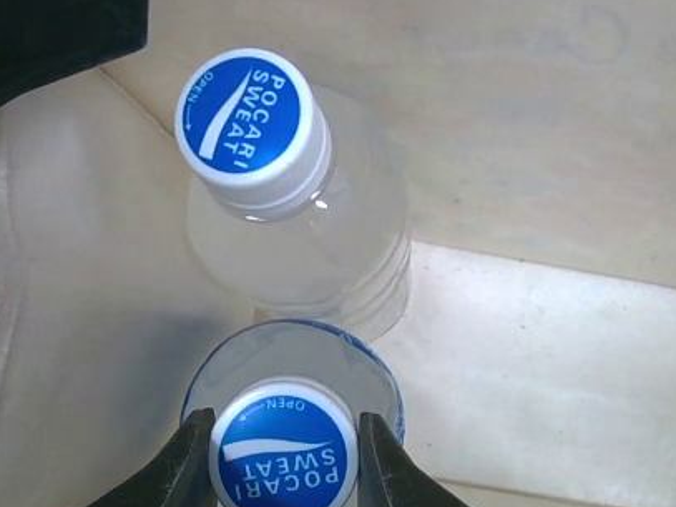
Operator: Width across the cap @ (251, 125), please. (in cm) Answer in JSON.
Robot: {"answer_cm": 2.7}
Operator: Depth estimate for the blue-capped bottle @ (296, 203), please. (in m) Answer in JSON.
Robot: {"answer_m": 0.145}
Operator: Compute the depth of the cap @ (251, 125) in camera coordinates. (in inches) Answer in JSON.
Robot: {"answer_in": 5.0}
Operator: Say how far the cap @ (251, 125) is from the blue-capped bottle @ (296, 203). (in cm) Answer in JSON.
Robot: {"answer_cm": 2.2}
